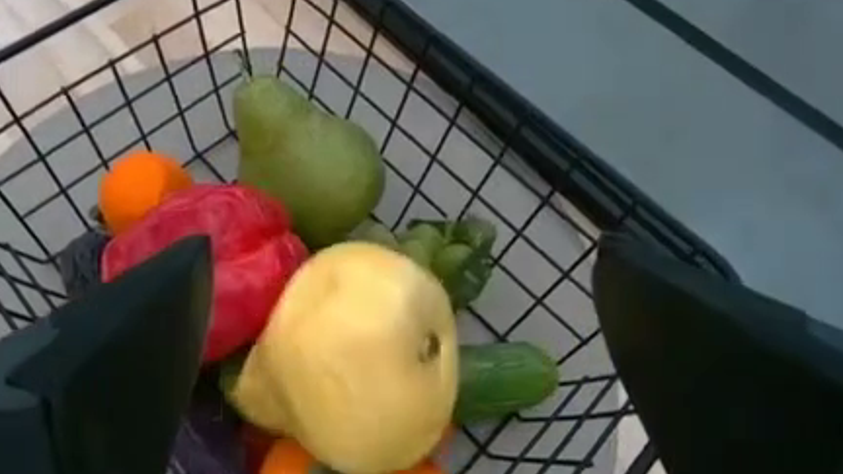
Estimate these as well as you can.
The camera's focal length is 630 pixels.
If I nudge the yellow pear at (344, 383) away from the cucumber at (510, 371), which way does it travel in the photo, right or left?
Left
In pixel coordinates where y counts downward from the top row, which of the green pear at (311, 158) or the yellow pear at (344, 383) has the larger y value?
The yellow pear
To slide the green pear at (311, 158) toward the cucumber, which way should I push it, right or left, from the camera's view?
Right
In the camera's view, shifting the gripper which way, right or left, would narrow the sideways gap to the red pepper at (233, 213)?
Left
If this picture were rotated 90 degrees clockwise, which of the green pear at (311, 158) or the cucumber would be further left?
The cucumber
